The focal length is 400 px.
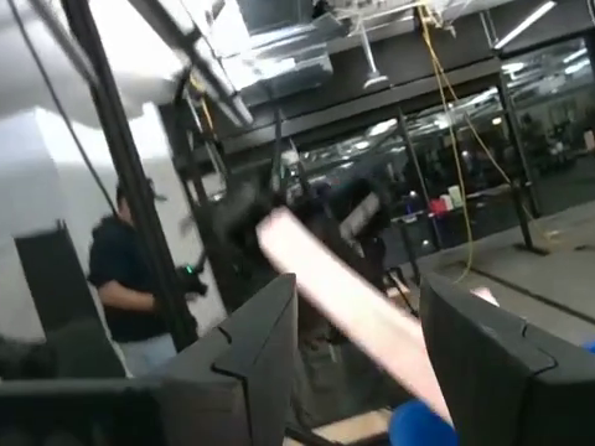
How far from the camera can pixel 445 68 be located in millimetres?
5070

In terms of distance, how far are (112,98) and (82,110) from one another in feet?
12.064

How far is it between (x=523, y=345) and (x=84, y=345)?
3.244m

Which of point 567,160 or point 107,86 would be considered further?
point 567,160

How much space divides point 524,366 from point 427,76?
18.480ft

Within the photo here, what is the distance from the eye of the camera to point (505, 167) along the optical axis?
16.598 feet

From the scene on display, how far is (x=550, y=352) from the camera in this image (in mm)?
63

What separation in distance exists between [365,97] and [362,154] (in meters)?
0.730

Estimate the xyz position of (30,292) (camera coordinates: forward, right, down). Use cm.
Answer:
(338.2, -212.7, 56.0)

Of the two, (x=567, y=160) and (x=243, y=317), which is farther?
(x=567, y=160)

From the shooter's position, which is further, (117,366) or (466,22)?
(466,22)

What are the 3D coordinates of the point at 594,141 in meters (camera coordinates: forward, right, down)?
(4.172, 3.274, -0.896)

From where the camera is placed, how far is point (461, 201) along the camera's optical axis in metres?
4.934

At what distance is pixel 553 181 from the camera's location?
194.77 inches

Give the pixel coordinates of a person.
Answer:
[133, 291]

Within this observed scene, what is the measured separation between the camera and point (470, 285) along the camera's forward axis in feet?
13.596

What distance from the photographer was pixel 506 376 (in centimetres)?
6.4

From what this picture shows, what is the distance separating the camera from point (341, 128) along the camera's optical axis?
5290 millimetres
